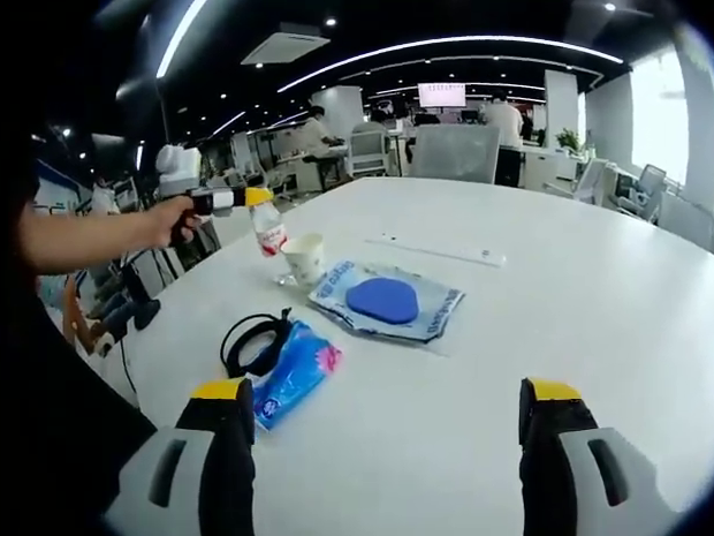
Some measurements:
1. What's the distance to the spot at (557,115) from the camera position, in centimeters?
about 278.7cm
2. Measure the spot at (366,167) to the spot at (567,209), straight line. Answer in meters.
about 2.601m
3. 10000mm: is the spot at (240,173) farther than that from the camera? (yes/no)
no
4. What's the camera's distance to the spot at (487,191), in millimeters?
about 755mm
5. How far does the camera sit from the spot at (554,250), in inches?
about 15.4in
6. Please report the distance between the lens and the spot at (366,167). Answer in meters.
about 2.873m
